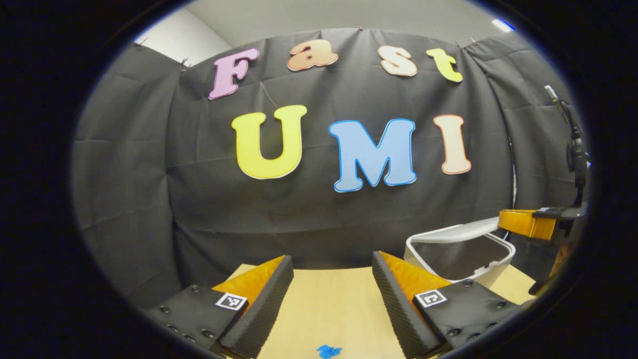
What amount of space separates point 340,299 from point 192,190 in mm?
823

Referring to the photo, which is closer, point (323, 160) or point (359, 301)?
point (359, 301)

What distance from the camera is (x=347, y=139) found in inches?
24.05

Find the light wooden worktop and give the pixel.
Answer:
(330,311)

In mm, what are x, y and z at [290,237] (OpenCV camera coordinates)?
(-120, 267, 671)

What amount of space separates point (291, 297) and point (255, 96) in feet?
2.99

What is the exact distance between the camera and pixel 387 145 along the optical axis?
60.3 centimetres

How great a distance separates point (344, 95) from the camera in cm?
61.5

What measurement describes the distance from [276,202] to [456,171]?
2.548 ft

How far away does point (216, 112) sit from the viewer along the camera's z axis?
67.4 cm

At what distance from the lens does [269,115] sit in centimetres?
65.4

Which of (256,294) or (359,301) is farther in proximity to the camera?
(359,301)

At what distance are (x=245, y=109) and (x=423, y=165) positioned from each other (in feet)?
2.63

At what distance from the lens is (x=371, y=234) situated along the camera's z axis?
0.63 m

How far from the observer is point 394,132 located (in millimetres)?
599

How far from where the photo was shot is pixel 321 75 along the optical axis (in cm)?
61.9

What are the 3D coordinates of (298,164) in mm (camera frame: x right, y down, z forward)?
(-79, -64, 651)

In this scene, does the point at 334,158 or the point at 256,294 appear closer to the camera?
the point at 256,294
